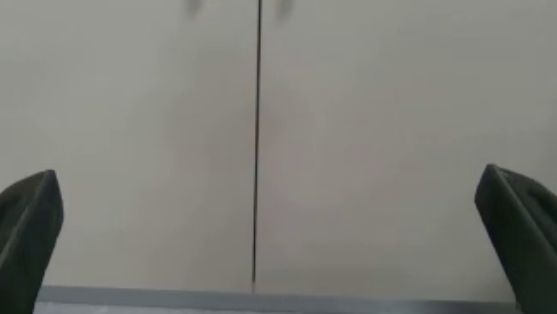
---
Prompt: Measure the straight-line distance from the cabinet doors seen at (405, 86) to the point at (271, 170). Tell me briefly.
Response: Around 175 millimetres, point to point.

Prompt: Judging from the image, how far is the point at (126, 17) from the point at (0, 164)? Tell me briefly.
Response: About 251 millimetres apart.

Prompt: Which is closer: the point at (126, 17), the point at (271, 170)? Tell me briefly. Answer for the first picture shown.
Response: Closer: the point at (126, 17)

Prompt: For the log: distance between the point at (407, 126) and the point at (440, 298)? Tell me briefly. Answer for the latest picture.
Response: 316 millimetres

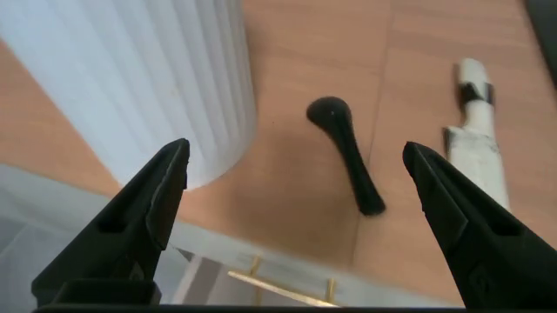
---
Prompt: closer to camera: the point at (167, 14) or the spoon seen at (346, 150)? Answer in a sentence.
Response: The point at (167, 14) sits closer.

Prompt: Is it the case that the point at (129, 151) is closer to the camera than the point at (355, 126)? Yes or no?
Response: Yes.

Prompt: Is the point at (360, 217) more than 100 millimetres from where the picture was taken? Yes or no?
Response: Yes.

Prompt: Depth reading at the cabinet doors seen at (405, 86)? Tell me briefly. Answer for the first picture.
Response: Approximately 585 millimetres.

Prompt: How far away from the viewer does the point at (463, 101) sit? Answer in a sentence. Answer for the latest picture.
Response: It's about 375 millimetres away.

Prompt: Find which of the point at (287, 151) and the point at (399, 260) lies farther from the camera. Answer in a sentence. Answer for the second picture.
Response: The point at (287, 151) is farther.

